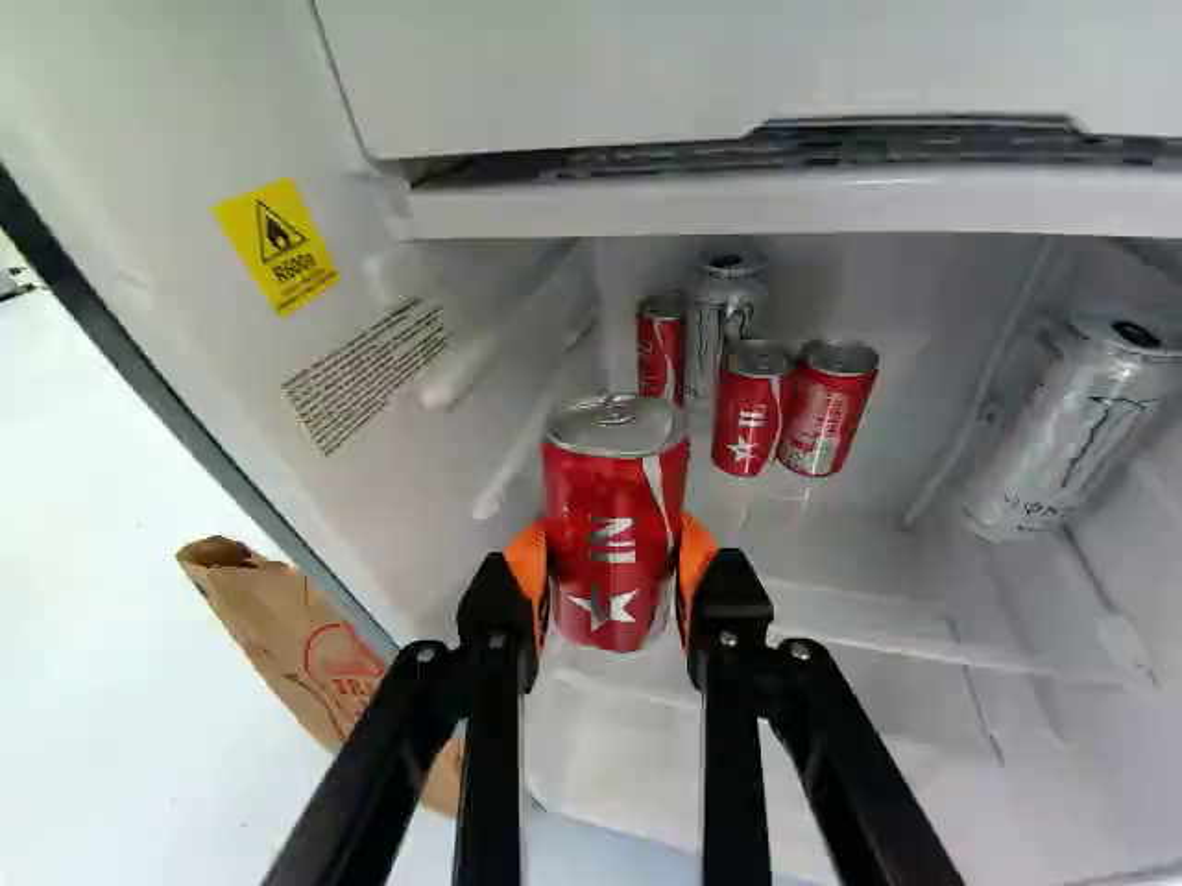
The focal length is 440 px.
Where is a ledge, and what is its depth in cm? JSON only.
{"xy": [739, 207], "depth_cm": 13.6}
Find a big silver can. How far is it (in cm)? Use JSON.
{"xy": [1070, 427], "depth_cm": 25.3}
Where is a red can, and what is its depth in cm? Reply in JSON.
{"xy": [614, 526], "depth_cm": 17.1}
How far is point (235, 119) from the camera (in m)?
0.113
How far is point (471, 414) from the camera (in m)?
0.250
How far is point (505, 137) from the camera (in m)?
0.129
